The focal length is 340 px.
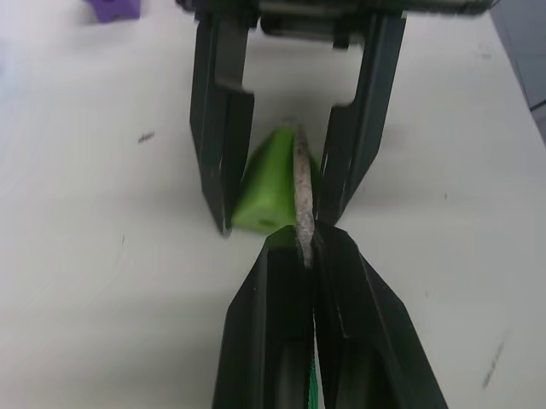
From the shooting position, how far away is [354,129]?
95 mm

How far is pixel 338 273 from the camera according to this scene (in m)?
0.068

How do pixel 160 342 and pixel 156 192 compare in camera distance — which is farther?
pixel 156 192

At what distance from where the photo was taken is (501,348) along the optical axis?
0.101 meters

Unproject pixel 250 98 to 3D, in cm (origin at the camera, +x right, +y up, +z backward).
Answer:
(-0.8, 3.5, -11.2)

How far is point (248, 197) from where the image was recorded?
0.111 m

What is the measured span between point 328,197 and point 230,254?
0.041 meters

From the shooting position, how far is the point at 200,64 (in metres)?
0.100

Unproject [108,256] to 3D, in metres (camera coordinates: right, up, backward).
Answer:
(-0.060, -0.019, -0.122)

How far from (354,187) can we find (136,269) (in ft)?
0.264

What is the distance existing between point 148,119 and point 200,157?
59 millimetres

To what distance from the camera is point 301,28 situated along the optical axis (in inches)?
4.38

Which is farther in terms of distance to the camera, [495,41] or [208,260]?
[495,41]

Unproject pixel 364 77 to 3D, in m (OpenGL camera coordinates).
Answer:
(0.025, 0.035, -0.092)

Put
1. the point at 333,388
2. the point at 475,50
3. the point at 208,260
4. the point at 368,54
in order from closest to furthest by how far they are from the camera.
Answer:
the point at 333,388 < the point at 368,54 < the point at 208,260 < the point at 475,50

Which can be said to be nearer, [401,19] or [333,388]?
[333,388]

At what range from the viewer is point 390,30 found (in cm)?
9.0

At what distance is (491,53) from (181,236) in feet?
0.514

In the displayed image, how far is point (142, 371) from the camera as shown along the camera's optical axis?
105 mm

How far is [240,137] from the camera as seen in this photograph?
110mm

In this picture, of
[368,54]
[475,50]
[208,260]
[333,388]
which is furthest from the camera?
[475,50]

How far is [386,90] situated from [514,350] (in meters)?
0.087
